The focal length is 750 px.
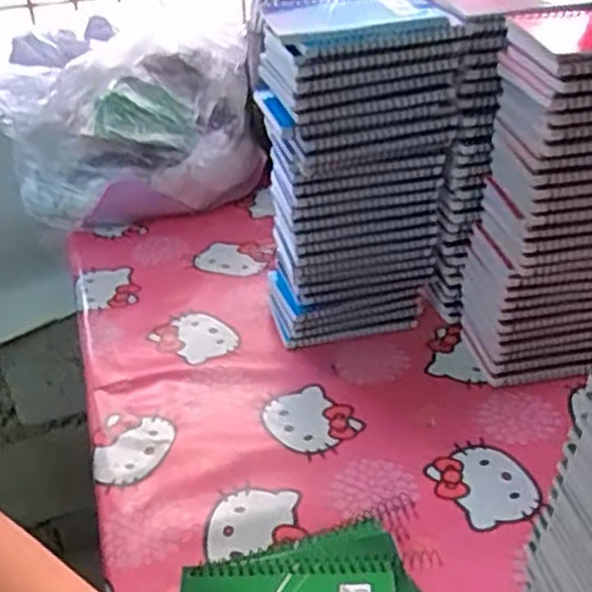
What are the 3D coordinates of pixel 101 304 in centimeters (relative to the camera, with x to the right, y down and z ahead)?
(-20.4, 1.0, 79.4)

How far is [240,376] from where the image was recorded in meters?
0.689

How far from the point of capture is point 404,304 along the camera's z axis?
727 mm

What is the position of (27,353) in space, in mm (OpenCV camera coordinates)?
(-410, 91, 1155)

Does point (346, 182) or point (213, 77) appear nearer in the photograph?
point (346, 182)

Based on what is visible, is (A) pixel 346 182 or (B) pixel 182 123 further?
(B) pixel 182 123

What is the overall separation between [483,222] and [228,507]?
1.069 feet

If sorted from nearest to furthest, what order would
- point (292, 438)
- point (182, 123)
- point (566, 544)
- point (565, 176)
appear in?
point (566, 544)
point (565, 176)
point (292, 438)
point (182, 123)

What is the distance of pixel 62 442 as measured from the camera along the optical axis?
123.6 cm

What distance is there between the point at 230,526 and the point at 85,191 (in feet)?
1.617

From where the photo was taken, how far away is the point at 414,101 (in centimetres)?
60.4

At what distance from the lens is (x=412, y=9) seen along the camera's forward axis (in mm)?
604

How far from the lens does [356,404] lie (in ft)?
2.113

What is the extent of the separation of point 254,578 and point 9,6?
2.634 feet

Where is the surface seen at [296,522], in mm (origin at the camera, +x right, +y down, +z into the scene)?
(0, 169, 549)

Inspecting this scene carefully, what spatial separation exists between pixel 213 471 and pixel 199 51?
0.538 m

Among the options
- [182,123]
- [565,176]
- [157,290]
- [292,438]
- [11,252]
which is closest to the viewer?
[565,176]

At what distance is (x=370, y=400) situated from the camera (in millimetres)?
650

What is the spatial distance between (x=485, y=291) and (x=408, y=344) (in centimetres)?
9.5

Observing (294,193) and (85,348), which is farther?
(85,348)

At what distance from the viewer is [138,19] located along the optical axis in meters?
1.013

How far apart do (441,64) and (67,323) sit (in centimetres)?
75.5

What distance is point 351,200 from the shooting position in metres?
0.651
